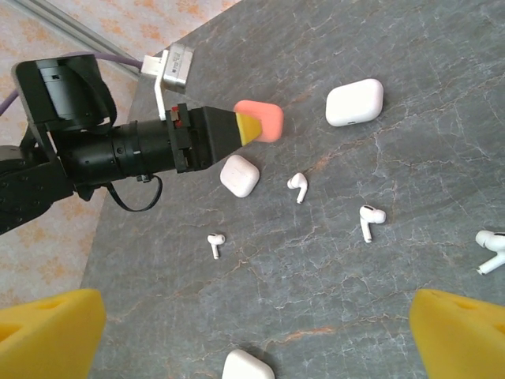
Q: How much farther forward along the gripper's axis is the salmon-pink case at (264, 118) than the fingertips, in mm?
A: 282 millimeters forward.
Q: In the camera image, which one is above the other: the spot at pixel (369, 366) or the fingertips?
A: The fingertips.
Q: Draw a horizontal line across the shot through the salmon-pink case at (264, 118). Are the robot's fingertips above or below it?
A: Below.
